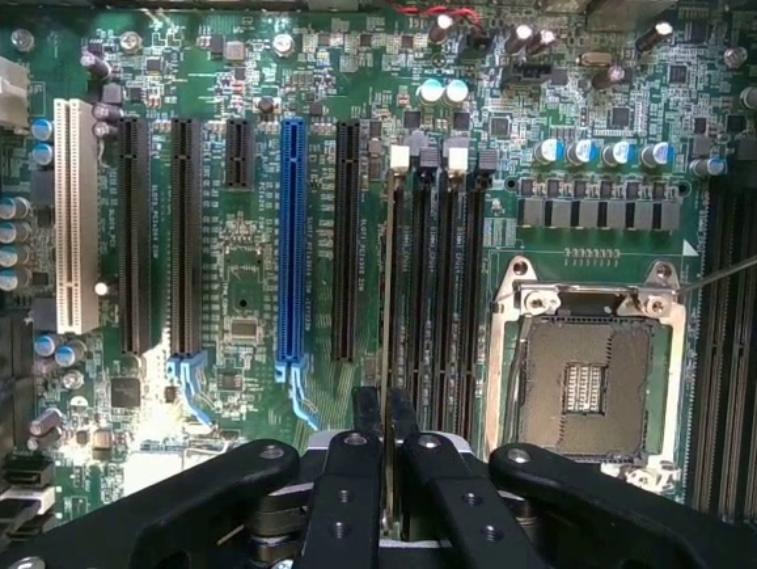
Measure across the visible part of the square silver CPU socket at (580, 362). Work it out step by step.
Physical size ≈ 7.8 cm
Edge pixels: (487, 355), (681, 371)
Apparent size = √((681 - 487)² + (371 - 355)²) = 195 px
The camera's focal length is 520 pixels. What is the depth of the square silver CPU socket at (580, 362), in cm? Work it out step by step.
Distance = focal length × physical size / apparent size = 520 × 7.8 / 195 = 20.8 cm
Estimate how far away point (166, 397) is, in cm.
20.3
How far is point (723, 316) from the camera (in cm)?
19.9
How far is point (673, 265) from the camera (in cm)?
19.8
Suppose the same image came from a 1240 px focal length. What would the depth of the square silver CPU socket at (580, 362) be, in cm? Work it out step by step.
Distance = focal length × physical size / apparent size = 1240 × 7.8 / 195 = 49.6 cm
